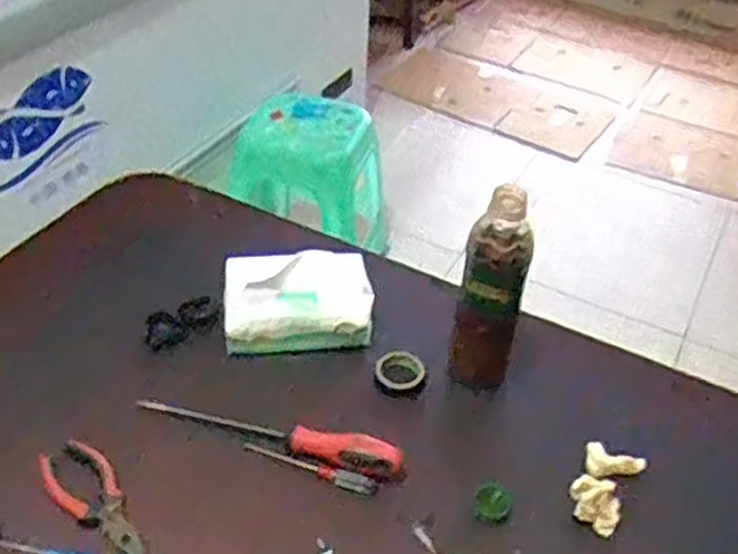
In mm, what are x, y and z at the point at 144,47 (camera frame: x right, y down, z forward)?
(-487, -499, 1777)

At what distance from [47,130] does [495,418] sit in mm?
980

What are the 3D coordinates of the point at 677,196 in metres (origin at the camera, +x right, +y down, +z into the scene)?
(0.857, -0.225, 2.217)

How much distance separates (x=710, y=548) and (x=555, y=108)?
1.999 metres

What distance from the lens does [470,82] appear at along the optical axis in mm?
2747

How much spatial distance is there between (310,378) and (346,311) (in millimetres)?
75

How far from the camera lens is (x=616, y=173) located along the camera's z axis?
7.882ft

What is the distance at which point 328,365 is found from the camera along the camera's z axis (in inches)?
31.39

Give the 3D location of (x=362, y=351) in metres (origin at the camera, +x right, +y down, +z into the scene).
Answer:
(-0.007, 0.074, 0.804)

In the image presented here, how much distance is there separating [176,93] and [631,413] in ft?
4.331

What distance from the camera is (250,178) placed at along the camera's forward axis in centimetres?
183.5

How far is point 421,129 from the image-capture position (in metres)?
2.651

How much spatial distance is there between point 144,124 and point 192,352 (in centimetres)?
113.0

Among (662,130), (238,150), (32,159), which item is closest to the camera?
(32,159)

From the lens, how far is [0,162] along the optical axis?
4.509 ft

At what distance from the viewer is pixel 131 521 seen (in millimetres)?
659

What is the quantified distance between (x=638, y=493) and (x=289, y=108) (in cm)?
119.6

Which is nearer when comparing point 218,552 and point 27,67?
point 218,552

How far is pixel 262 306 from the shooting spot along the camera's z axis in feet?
2.568

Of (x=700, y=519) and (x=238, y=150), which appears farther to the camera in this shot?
(x=238, y=150)

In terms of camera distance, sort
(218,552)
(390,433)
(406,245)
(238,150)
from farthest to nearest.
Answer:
(406,245) → (238,150) → (390,433) → (218,552)

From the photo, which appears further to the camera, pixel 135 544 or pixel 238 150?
pixel 238 150

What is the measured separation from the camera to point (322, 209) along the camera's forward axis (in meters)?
1.834
